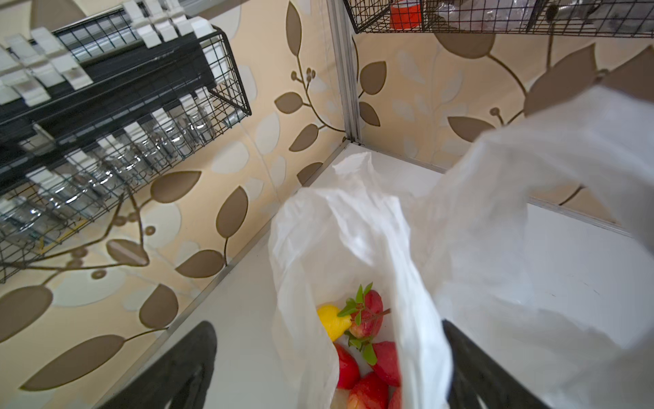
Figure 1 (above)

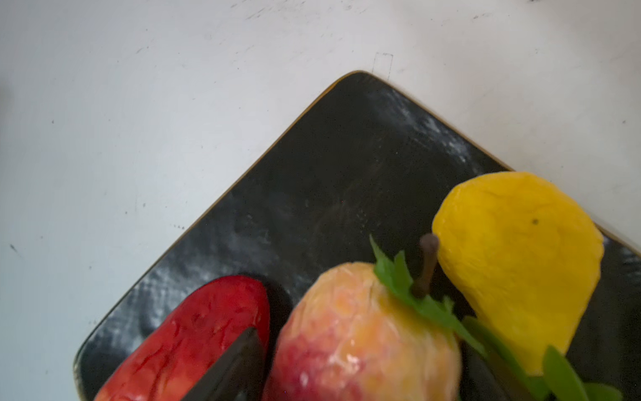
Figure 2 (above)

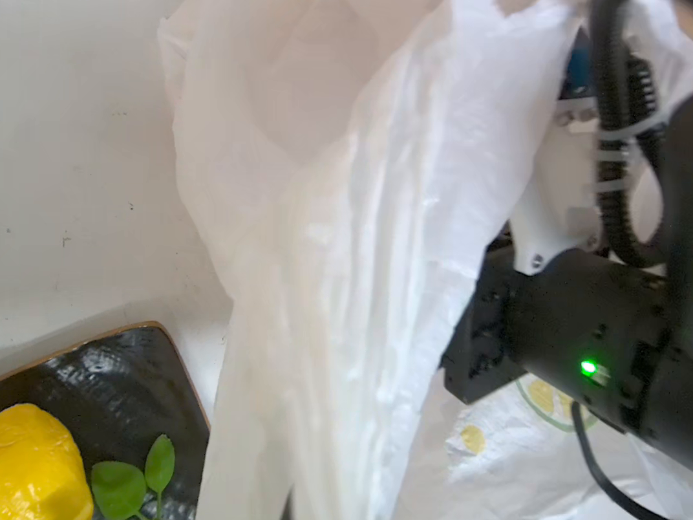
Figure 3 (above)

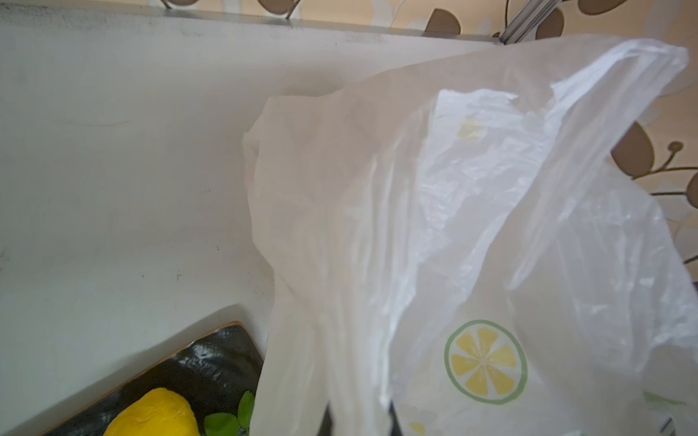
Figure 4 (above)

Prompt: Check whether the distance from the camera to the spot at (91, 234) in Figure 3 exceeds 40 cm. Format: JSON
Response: {"answer": false}

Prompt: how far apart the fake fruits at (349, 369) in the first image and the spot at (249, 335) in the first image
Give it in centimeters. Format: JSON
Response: {"answer_cm": 19.7}

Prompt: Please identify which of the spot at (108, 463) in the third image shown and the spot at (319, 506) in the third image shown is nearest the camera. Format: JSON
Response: {"answer": "spot at (319, 506) in the third image shown"}

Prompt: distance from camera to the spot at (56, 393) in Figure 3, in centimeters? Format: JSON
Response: {"answer_cm": 21.8}

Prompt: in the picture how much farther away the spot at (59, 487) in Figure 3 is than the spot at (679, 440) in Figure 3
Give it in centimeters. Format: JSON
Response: {"answer_cm": 4.1}

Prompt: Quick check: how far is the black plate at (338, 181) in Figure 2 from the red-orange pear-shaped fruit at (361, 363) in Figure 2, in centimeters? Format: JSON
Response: {"answer_cm": 9.1}

